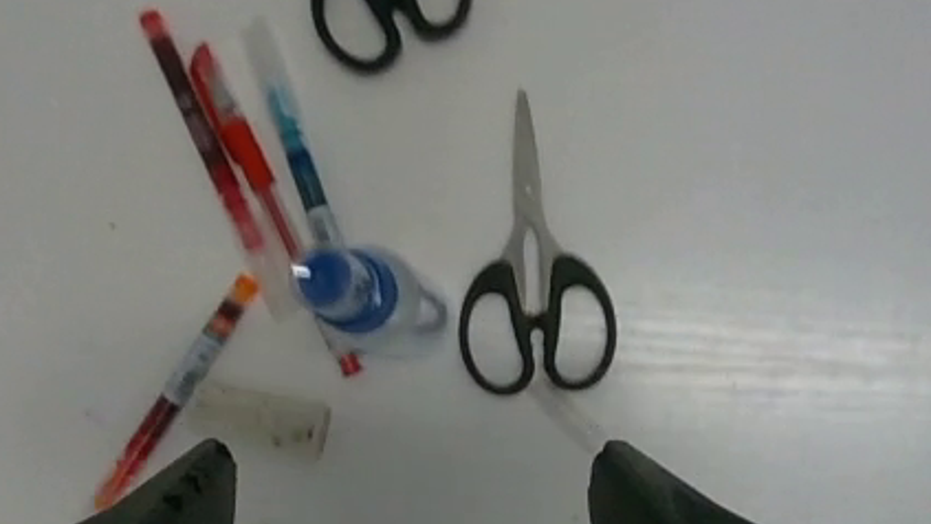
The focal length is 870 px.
How far ahead, along the approach direction, is the blue-capped glue bottle from the gripper fingers?
A: 11.9 cm
B: 7.3 cm
B
What direction, left or right, puts the gripper in line with the blue-capped glue bottle?
A: right
B: left
B
